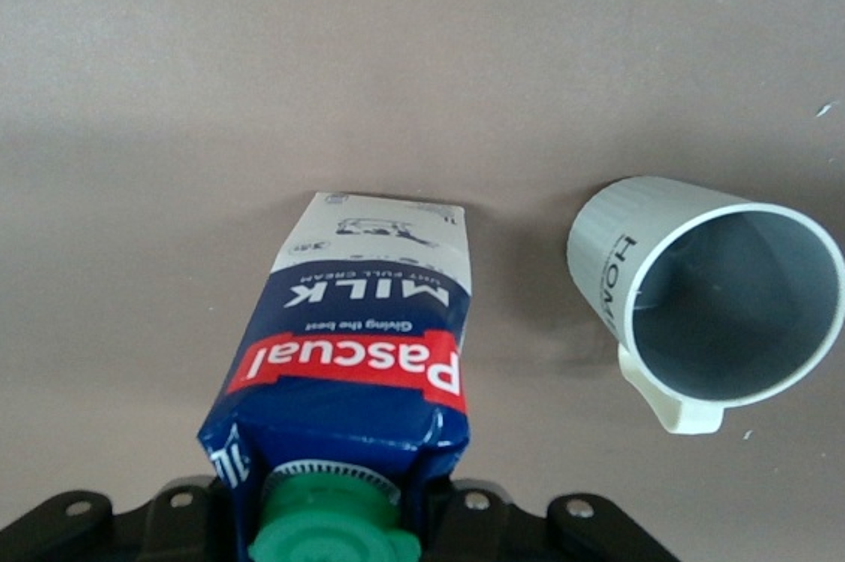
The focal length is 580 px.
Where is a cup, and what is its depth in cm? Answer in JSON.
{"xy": [718, 290], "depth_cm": 27.9}
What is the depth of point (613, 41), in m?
0.28
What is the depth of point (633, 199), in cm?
25.9
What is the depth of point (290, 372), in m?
0.13
